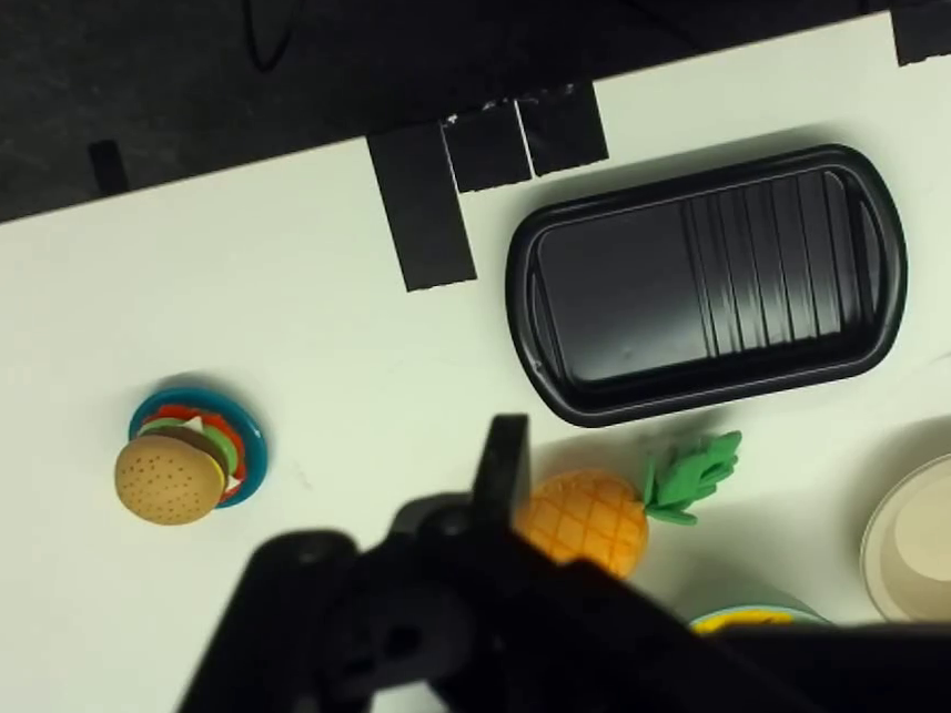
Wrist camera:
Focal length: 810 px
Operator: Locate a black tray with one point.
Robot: [621, 285]
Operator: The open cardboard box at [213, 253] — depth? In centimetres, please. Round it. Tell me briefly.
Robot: I don't see an open cardboard box.
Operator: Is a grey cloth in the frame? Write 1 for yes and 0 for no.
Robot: 0
